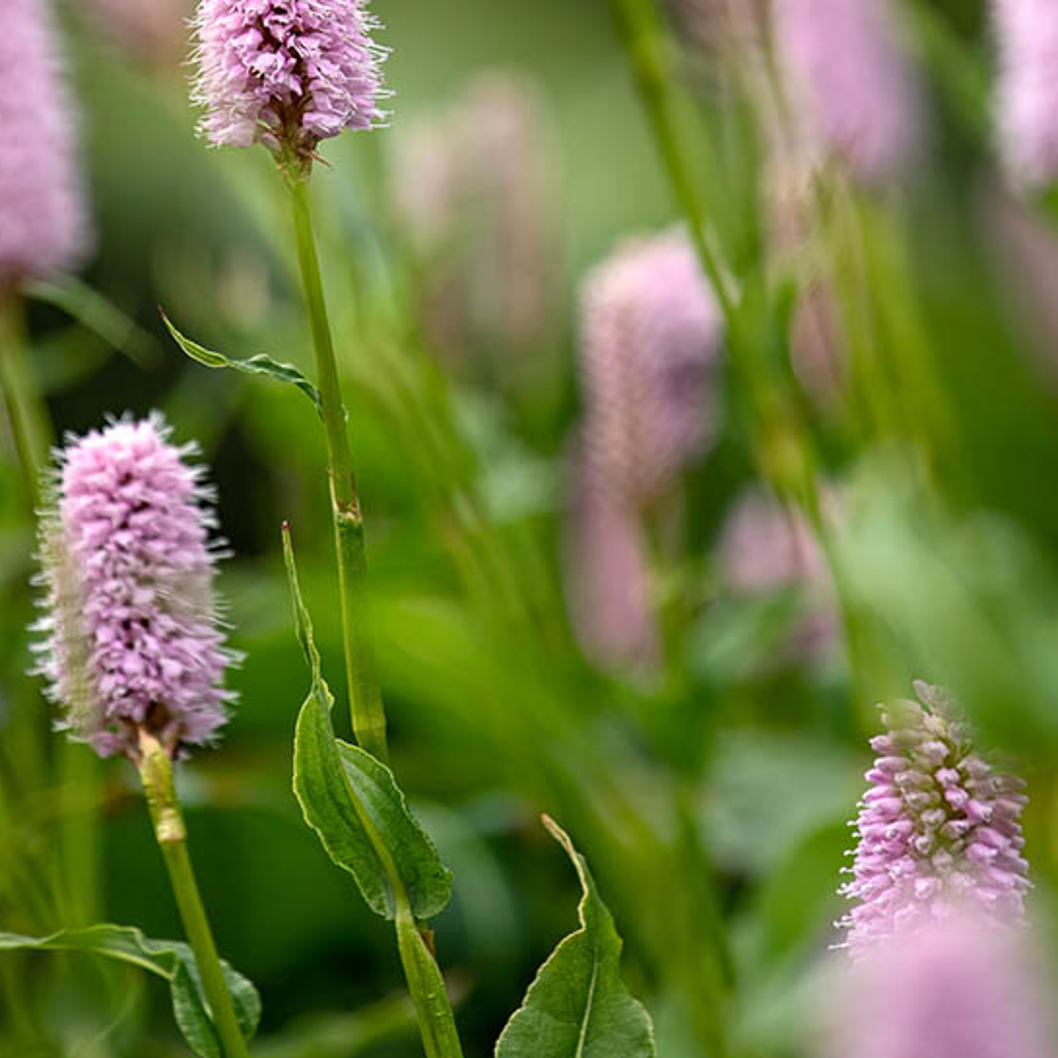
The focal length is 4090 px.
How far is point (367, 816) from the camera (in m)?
0.507
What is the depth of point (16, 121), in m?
0.643
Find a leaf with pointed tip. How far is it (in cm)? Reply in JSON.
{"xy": [152, 961], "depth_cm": 52.3}
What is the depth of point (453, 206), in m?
0.864
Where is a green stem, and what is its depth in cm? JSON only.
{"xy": [340, 478], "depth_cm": 51.1}
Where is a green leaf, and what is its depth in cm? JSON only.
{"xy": [360, 802], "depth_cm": 50.5}
